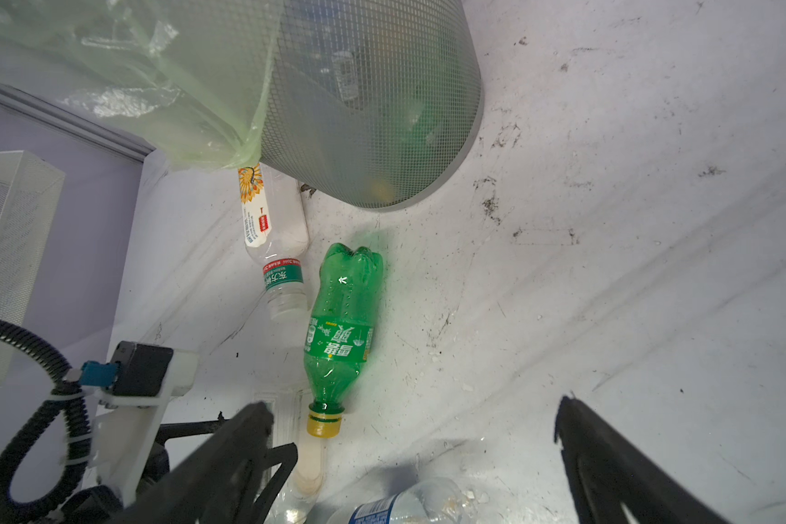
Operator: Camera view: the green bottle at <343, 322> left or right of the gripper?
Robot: Left.
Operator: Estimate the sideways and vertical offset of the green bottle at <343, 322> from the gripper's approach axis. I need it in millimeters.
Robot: 62 millimeters left / 94 millimeters down.
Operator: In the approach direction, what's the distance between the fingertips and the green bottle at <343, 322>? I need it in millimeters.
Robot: 154 millimeters.
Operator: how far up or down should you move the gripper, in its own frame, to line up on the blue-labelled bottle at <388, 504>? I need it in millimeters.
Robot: 179 millimeters down.
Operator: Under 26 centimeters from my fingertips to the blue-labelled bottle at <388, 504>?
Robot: Yes.
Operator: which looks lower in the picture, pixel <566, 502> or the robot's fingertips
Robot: Pixel <566, 502>.
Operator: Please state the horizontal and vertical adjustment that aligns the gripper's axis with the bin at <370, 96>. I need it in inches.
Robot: 1.1 inches left / 3.1 inches up.
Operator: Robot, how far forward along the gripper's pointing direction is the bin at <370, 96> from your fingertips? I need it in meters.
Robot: 0.162 meters.
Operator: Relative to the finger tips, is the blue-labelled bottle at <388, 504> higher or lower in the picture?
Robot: Lower.
